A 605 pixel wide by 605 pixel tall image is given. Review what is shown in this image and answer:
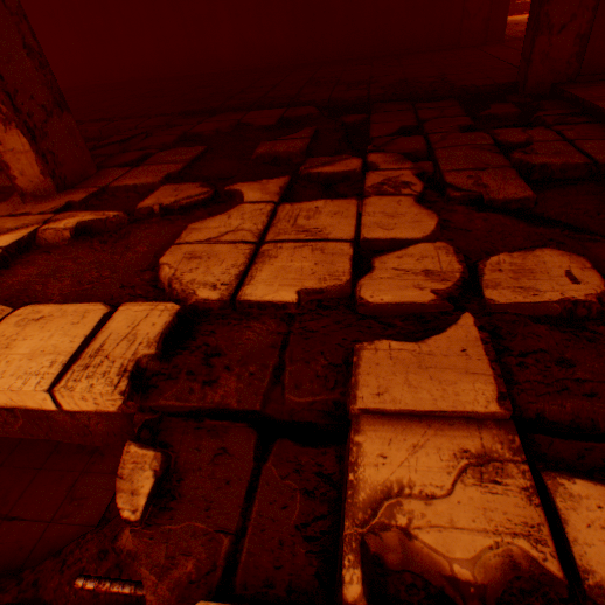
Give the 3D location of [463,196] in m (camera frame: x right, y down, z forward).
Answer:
(1.06, -0.70, 2.40)

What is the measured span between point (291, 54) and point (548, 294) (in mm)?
9615

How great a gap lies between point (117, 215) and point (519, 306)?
2.67 metres

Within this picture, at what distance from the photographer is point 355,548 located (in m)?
0.96

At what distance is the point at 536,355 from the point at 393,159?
2215 millimetres

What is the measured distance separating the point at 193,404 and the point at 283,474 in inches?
18.6

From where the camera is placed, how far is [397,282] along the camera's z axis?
1753 mm

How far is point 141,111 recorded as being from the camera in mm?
6107

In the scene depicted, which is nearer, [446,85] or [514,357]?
[514,357]

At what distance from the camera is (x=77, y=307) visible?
1872 millimetres

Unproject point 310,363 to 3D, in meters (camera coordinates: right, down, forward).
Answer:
(0.03, 0.25, 1.51)

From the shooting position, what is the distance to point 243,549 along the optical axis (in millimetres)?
1047

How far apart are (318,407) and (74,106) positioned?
333 inches

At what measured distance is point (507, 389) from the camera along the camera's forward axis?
1287 mm

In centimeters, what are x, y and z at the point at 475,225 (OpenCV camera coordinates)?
(106, -46, 221)

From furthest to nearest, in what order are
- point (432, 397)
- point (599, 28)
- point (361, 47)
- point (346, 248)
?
point (361, 47) → point (599, 28) → point (346, 248) → point (432, 397)

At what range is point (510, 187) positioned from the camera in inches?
97.4

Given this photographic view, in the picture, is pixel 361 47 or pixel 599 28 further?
pixel 361 47

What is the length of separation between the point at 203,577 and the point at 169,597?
0.09 m

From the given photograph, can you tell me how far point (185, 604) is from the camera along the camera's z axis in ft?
3.21

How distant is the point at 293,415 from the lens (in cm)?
142

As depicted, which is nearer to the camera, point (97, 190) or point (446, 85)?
point (97, 190)

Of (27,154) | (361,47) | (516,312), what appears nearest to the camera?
(516,312)
